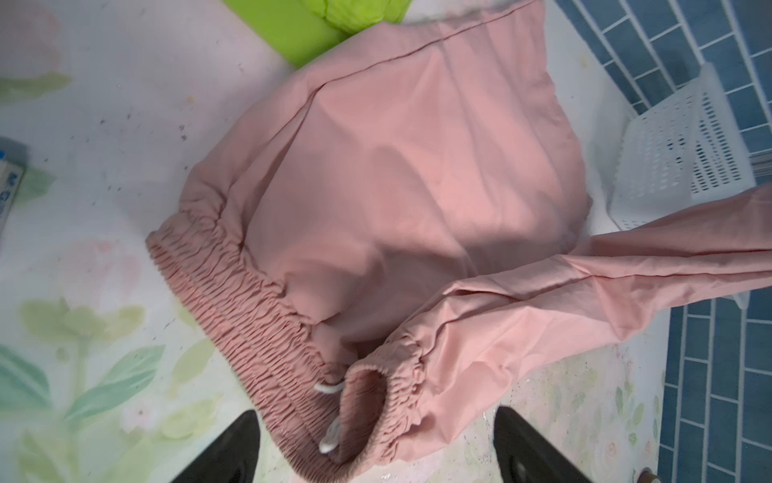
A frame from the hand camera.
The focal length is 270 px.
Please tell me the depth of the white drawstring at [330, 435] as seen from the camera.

188 mm

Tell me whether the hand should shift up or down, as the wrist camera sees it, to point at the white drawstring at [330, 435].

down

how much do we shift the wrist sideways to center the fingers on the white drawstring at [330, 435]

left by 31 mm

